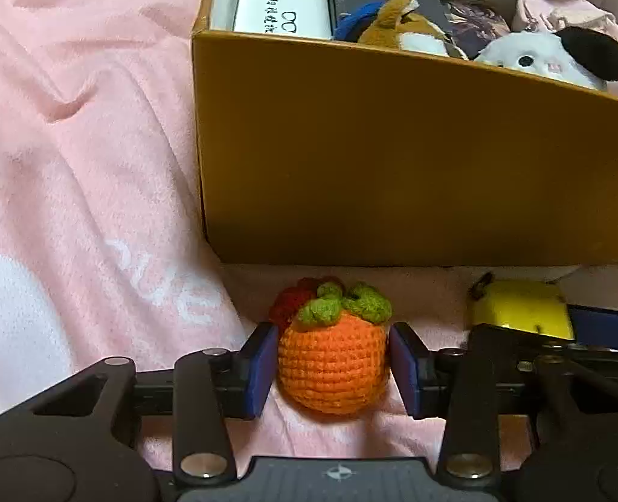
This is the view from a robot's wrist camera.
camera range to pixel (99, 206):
0.156 m.
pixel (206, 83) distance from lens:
0.104 m.
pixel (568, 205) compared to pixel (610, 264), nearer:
Pixel (568, 205).
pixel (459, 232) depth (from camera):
0.177 m.
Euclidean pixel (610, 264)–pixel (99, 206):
0.275 m.
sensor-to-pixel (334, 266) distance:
0.196 m.
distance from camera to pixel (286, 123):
0.119 m.
